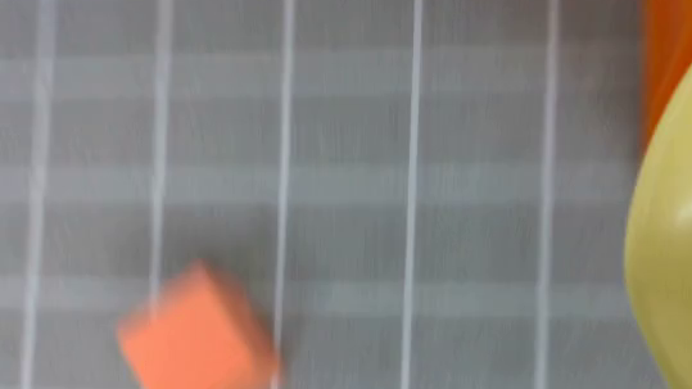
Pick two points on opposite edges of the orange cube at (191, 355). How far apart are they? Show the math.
Actual size ≈ 4.8 cm
Opposite edges: (143, 386), (255, 316)
Apparent size = sqrt((255 - 143)^2 + (386 - 316)^2) = 132 px
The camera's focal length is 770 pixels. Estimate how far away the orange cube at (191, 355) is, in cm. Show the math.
Distance from the camera = focal length * actual size / apparent size = 770 * 4.8 / 132 = 28.0 cm
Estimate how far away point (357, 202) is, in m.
0.303
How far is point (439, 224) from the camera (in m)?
0.299
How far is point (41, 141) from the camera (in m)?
0.319
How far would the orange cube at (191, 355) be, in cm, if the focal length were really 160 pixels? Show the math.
Distance from the camera = focal length * actual size / apparent size = 160 * 4.8 / 132 = 5.8 cm
